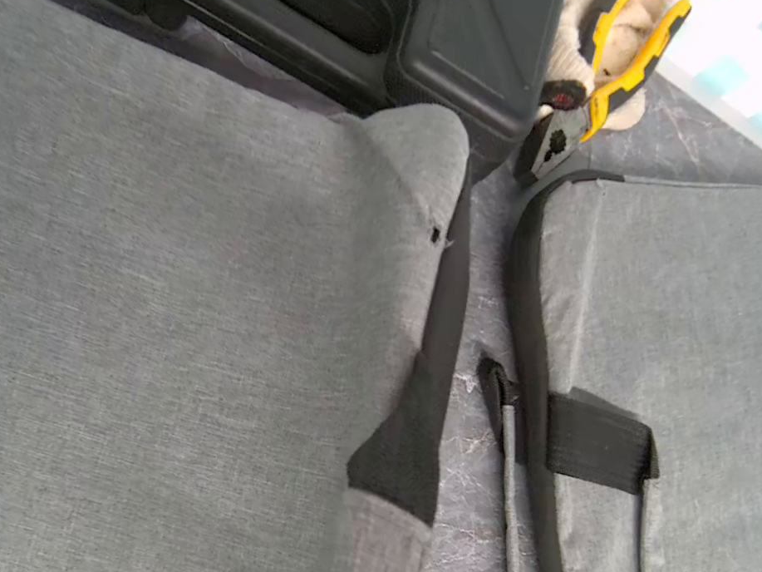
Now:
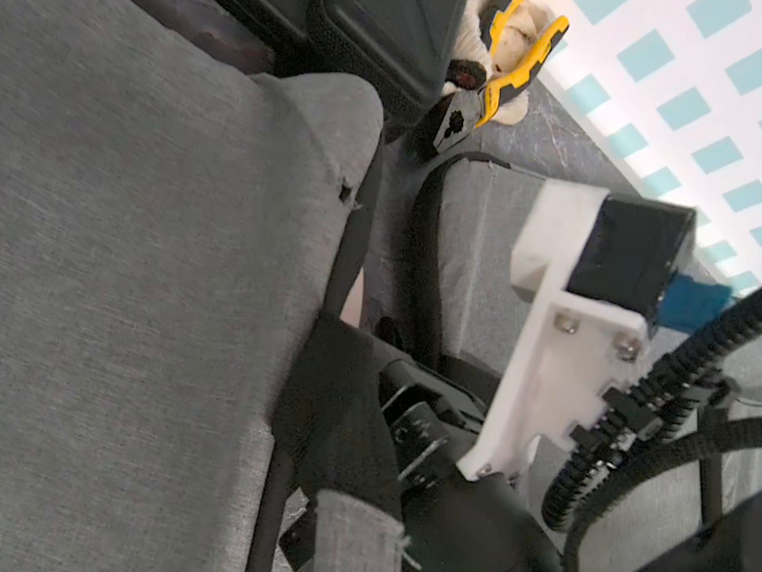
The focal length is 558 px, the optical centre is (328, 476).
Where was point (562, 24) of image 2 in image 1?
[682, 8]
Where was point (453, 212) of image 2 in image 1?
[555, 242]
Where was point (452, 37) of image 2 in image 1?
[544, 61]
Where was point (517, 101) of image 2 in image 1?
[631, 103]
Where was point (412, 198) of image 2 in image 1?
[512, 229]
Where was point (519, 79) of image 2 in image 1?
[632, 80]
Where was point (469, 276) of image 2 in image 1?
[579, 307]
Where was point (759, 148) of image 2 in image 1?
out of view
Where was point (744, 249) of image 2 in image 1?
out of view
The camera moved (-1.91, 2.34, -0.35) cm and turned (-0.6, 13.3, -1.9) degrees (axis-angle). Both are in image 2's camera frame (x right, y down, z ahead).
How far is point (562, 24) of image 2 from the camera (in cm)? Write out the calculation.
In image 1: (682, 8)
Lens distortion: small, but non-square pixels can throw off triangulation
Depth ≈ 40.0 cm
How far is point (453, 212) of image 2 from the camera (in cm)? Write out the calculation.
In image 1: (555, 242)
Lens distortion: small, but non-square pixels can throw off triangulation
Depth ≈ 31.2 cm
